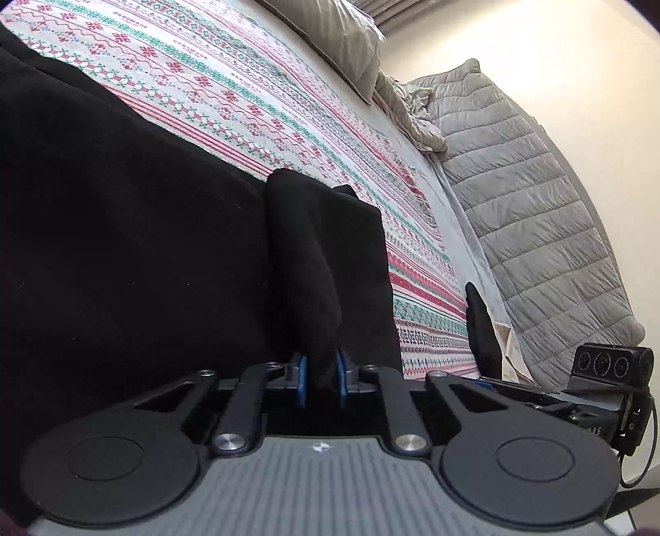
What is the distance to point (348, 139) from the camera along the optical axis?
0.444 meters

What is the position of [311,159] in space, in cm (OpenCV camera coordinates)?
(-0.9, -12.1, 28.8)

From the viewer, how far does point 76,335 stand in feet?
0.240

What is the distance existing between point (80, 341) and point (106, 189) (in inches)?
2.23

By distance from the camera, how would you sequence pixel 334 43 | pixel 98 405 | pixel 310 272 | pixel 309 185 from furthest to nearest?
pixel 334 43
pixel 309 185
pixel 310 272
pixel 98 405

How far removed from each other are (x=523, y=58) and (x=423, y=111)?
893 mm

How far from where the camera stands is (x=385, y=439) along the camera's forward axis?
0.062 m

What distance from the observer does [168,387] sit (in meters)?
0.080

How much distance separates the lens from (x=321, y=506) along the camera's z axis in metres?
0.042

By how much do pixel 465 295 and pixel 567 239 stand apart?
0.704 meters

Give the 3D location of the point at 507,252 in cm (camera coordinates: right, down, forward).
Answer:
(73.7, -11.3, 105.0)

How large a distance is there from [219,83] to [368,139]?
0.420m

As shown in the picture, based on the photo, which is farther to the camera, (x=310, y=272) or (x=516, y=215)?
(x=516, y=215)

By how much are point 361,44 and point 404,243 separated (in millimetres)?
639

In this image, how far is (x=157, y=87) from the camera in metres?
0.156

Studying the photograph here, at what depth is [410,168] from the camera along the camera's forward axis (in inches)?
31.58

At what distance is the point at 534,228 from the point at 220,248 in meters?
1.285

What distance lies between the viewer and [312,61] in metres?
0.542

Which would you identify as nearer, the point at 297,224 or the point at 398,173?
the point at 297,224

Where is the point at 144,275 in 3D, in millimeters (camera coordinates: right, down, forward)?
(-64, -2, 100)

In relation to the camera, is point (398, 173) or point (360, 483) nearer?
point (360, 483)

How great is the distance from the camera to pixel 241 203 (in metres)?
0.147

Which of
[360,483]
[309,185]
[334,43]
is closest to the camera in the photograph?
[360,483]
